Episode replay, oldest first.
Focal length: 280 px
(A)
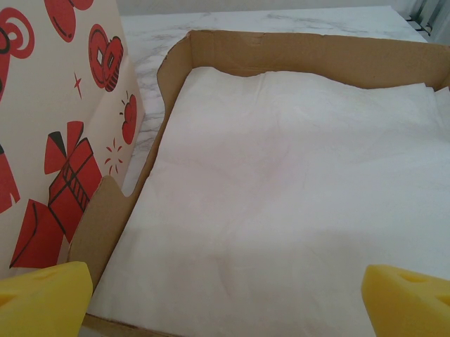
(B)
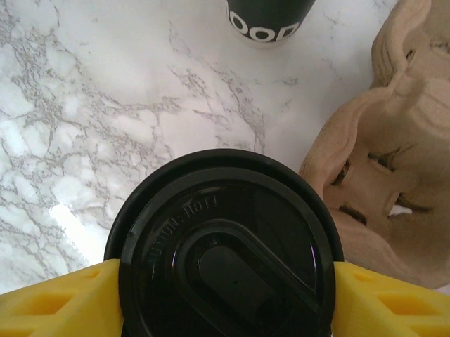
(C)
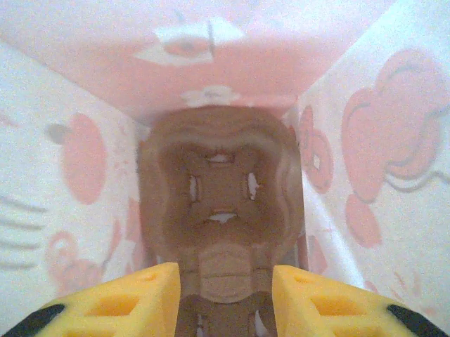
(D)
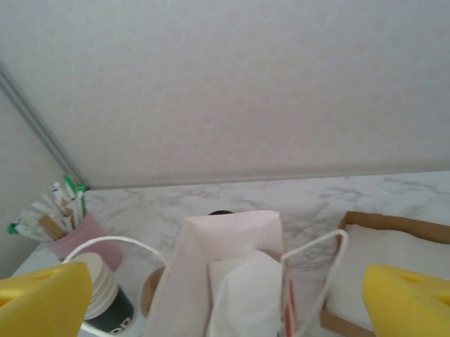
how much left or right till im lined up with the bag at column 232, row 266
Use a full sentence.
Relative to the jaws, the side-to-side position of the bag at column 232, row 266 is 7 mm right.
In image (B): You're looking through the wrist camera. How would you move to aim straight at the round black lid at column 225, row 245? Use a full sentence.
Centering the claw on the round black lid at column 225, row 245 means moving it 0 mm left and 14 mm up.
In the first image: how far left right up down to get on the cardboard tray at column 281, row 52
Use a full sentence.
Before approaching the cardboard tray at column 281, row 52, the arm must first move 43 mm right and 66 mm up.
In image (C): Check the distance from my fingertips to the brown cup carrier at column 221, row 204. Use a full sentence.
The separation between the fingertips and the brown cup carrier at column 221, row 204 measures 130 mm.
